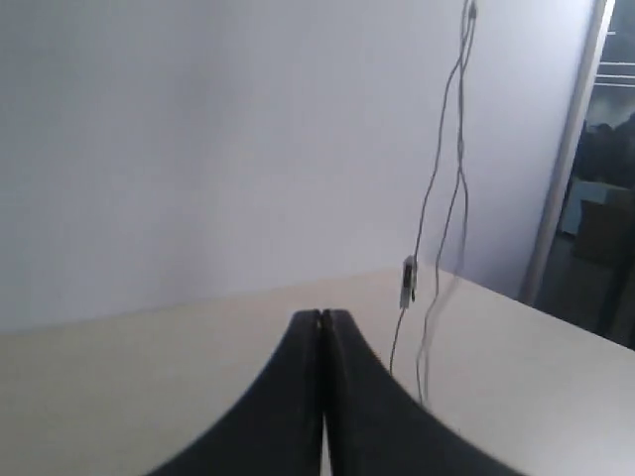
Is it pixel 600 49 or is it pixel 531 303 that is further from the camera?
pixel 531 303

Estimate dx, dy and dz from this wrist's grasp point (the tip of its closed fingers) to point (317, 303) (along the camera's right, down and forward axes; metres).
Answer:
(0.001, 0.126, 0.754)

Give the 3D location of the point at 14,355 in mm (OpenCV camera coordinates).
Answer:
(-366, 170, 600)

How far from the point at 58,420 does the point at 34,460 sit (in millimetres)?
57

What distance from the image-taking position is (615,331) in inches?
90.47

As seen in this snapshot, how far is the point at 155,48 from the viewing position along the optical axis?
64.4 centimetres

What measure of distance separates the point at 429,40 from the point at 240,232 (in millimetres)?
524

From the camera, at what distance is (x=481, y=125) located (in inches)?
44.85

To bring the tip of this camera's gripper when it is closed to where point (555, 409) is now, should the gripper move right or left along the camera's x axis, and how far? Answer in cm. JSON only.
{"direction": "right", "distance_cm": 31.5}

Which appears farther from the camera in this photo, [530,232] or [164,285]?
[530,232]

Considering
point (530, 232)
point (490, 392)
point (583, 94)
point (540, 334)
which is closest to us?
point (490, 392)

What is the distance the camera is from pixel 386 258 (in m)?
1.09

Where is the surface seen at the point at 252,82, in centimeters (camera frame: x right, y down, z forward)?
(-9.6, -20.3, 74.6)

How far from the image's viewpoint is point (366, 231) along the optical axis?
3.352 feet

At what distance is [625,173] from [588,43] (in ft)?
2.71

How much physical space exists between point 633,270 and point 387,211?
1680 millimetres

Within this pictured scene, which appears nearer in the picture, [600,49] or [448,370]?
[448,370]

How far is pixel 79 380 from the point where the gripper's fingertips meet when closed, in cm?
55.0

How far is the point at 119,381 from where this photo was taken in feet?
1.90

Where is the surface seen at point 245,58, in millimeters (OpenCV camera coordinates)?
(-104, -235, 727)

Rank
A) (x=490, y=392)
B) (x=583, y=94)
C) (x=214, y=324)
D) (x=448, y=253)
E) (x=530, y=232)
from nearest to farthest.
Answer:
1. (x=490, y=392)
2. (x=214, y=324)
3. (x=448, y=253)
4. (x=583, y=94)
5. (x=530, y=232)

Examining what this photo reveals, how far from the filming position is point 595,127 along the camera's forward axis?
5.970 feet

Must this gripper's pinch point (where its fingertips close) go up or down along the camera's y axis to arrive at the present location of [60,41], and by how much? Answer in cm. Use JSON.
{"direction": "up", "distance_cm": 23.7}

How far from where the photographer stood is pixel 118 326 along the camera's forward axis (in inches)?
27.69

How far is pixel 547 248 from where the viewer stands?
4.820 feet

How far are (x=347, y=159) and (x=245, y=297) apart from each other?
1.043 feet

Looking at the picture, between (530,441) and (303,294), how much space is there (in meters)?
0.45
